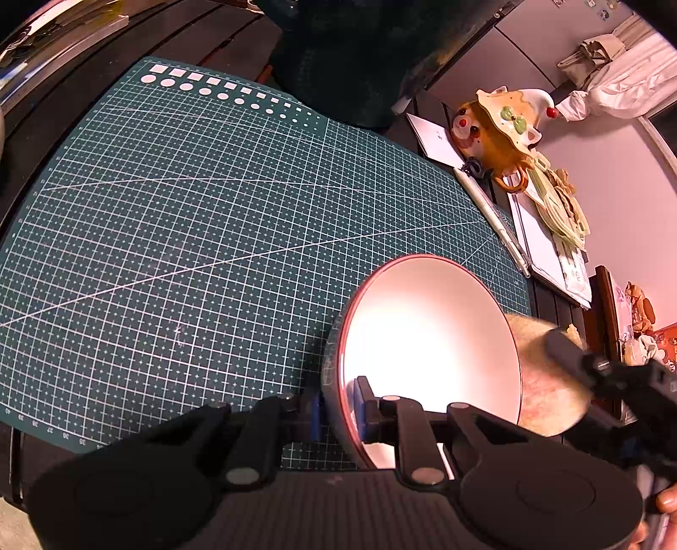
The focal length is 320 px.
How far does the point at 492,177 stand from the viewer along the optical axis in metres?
0.331

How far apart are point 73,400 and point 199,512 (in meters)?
0.120

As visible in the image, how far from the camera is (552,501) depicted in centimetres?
4.2

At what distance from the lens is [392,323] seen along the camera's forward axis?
16.1 cm

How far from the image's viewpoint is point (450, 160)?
1.042ft

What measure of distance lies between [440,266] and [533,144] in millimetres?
274

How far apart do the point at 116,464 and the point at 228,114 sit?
0.235 meters

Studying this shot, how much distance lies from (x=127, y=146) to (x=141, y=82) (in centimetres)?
7.9

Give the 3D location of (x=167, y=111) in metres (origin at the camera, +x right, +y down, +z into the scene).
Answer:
(-0.123, -0.143, 0.172)

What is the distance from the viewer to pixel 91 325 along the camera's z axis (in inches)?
4.78

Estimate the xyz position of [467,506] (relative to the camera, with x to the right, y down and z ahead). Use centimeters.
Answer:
(2.4, 3.7, 4.7)

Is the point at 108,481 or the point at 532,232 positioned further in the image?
the point at 532,232

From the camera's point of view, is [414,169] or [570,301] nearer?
[414,169]

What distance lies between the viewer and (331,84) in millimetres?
218

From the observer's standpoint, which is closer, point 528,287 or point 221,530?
point 221,530

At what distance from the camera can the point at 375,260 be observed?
0.708 ft

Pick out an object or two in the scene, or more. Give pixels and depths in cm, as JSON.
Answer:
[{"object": "green cutting mat", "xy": [212, 232], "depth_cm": 16.6}, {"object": "bowl", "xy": [422, 339], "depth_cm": 16.9}]

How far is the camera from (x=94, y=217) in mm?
133
